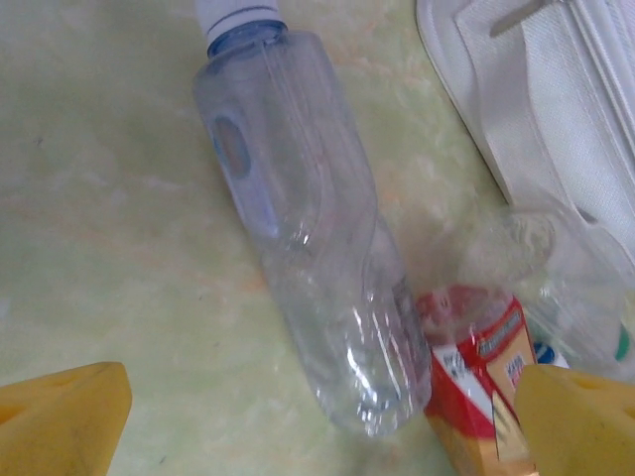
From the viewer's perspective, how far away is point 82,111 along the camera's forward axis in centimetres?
14.9

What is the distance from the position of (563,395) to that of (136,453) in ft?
0.484

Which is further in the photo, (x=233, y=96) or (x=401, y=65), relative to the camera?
(x=401, y=65)

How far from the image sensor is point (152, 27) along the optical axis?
0.164m

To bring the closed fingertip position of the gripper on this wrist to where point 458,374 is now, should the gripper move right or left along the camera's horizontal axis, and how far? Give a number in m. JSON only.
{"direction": "right", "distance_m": 0.059}

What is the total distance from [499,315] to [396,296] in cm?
5.5

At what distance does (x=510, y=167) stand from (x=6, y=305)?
246 mm

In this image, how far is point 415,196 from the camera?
23.1 centimetres

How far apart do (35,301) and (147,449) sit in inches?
2.75

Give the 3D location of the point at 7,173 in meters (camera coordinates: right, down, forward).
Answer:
(-0.109, -0.023, 0.136)

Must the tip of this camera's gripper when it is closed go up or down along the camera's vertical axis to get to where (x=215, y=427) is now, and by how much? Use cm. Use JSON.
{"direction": "down", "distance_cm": 5.0}

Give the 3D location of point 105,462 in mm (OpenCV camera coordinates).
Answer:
(-47, 50, 86)

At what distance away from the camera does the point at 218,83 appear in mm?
136

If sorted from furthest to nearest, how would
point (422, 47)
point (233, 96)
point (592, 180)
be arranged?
point (422, 47) > point (592, 180) > point (233, 96)

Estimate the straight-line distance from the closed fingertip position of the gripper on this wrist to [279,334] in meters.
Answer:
0.089

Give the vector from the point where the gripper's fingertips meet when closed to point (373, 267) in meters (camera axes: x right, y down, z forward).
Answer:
(0.020, -0.019, 0.053)

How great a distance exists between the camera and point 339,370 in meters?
0.139

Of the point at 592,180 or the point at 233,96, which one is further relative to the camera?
the point at 592,180

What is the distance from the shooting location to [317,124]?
141 mm

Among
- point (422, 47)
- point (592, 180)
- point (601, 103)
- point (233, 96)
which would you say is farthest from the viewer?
point (422, 47)

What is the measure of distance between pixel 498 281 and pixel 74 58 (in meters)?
0.217

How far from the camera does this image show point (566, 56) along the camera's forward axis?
0.188 metres

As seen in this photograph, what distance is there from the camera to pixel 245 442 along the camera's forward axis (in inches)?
6.65

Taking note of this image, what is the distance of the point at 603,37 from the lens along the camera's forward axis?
0.176 m

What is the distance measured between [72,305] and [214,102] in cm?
9.0

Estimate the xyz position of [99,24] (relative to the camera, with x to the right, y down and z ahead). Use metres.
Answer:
(-0.087, -0.085, 0.154)

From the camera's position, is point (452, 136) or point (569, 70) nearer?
point (569, 70)
